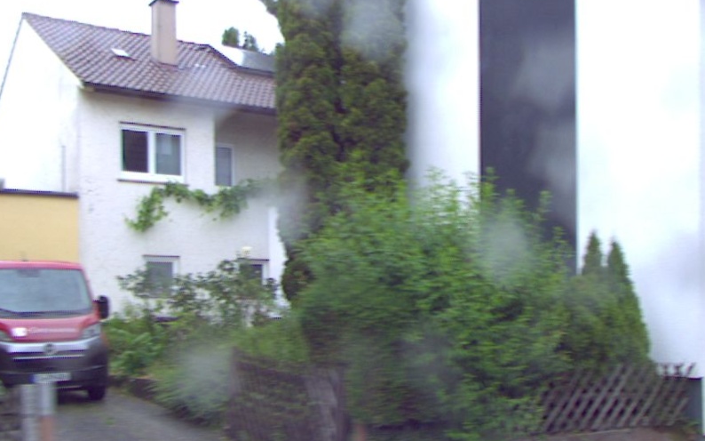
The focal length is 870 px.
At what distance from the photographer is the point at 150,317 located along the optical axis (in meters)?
16.3

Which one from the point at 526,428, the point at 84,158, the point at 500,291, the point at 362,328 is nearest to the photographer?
the point at 362,328

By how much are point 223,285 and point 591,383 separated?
742 cm

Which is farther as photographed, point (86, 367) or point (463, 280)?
point (86, 367)

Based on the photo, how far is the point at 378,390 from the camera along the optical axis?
769 centimetres

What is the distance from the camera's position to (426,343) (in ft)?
26.0

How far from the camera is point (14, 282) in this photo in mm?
14014

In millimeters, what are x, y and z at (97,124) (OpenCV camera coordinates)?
(-6074, -2157, 20765)

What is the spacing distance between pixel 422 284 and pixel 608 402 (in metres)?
3.00

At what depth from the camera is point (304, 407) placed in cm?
848

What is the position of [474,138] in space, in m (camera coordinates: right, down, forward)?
(1.84, -1.18, 13.69)

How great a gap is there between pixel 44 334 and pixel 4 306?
0.69m

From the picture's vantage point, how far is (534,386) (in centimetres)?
852

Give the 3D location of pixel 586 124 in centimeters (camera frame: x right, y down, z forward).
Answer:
(299, -116, 1168)

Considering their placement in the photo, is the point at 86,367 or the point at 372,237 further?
the point at 86,367

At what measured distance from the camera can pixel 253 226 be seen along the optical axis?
903 inches

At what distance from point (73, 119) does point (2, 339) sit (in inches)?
376

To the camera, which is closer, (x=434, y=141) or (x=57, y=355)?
(x=57, y=355)

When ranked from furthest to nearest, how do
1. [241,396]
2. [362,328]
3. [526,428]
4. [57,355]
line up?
1. [57,355]
2. [241,396]
3. [526,428]
4. [362,328]

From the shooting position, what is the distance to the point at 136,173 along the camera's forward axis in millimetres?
21221

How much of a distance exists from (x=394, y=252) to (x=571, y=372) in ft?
8.20

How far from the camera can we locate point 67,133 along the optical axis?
20688mm

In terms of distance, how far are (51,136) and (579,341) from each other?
53.5ft
